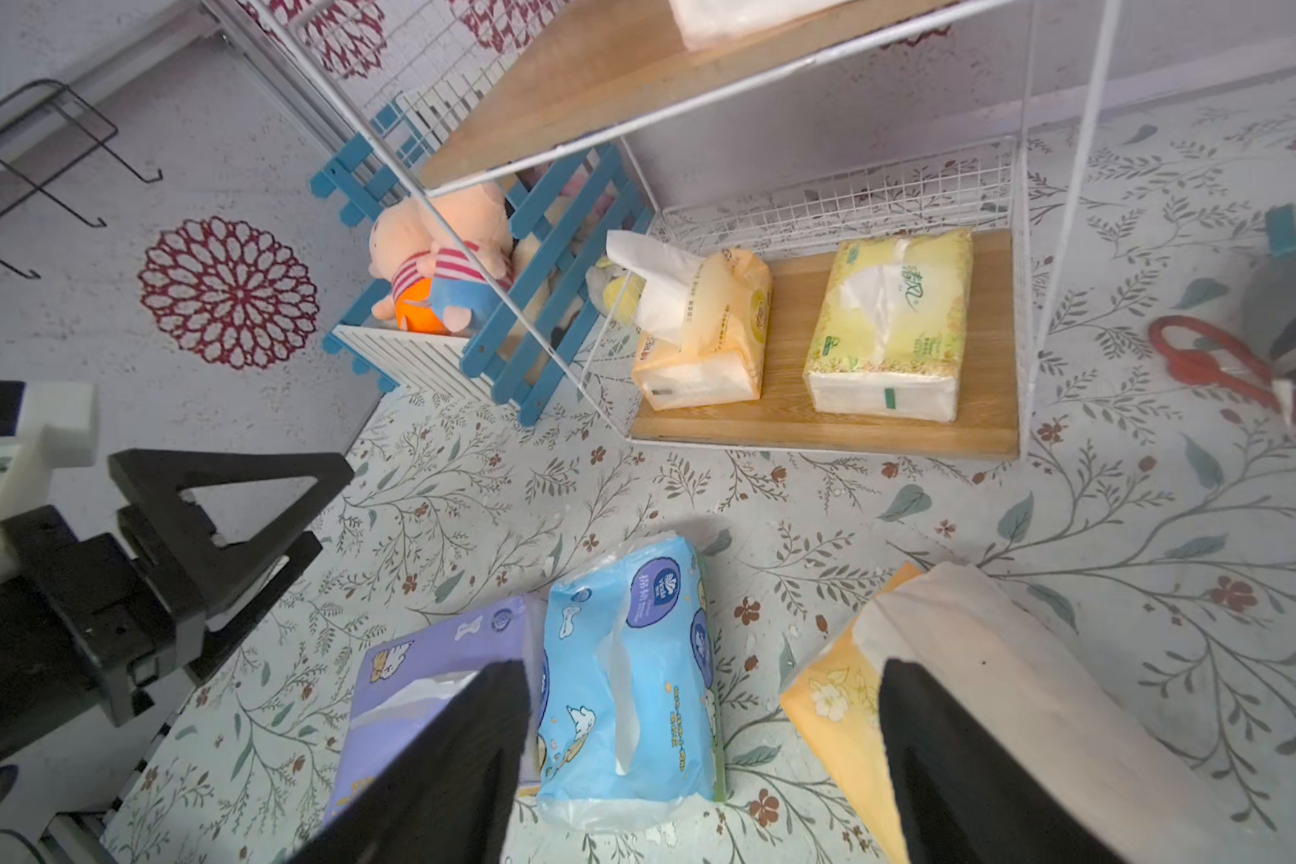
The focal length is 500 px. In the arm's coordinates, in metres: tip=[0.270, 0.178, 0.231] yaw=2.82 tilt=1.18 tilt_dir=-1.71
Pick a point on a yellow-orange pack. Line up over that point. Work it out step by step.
Yellow-orange pack: pixel (835, 714)
Where the gripper would land: (855, 775)
Gap right in the image ≈ -0.005 m
Gap up in the image ≈ 0.022 m
Image right, in the arm's axes = (cos(yaw), sin(yaw)) = (cos(2.82), sin(2.82)) = (-0.949, 0.316)
Image up, in the arm's axes = (-sin(yaw), cos(yaw)) = (-0.316, -0.949)
Move = gap right · image right + gap up · image up = -0.005 · (-0.949, 0.316) + 0.022 · (-0.316, -0.949) = (-0.002, -0.022) m
New position = tip + move = (0.270, 0.178) + (-0.002, -0.022) = (0.268, 0.156) m
Distance to move = √((-0.002)² + (-0.022)²) = 0.022 m
Lined up before moving (within 0.02 m)? 0.022 ≥ 0.02, so no
